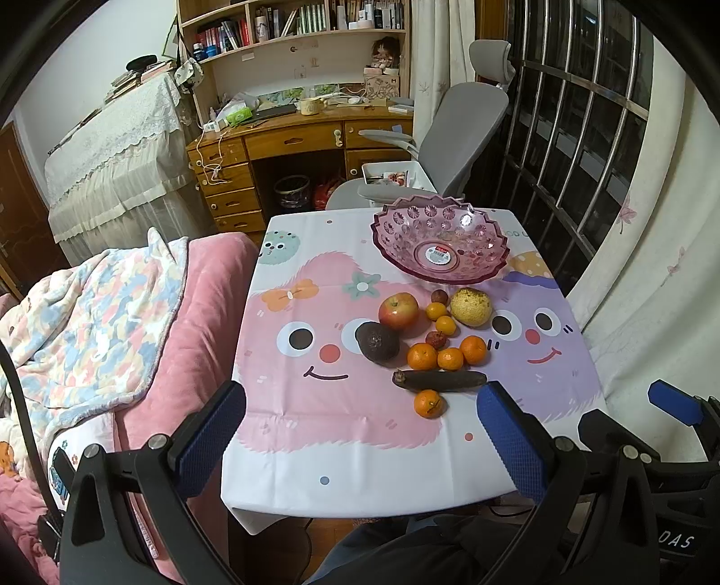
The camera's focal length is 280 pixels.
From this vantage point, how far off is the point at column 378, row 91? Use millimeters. Close to 1240 millimeters.
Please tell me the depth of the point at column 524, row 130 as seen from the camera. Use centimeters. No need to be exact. The depth is 66 centimeters.
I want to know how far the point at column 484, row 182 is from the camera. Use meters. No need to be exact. Depth: 1.00 meters.
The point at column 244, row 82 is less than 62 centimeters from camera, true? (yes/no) no
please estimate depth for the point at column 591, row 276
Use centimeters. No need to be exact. It's 38 centimeters away.
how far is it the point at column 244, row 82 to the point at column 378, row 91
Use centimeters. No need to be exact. About 85 centimeters.
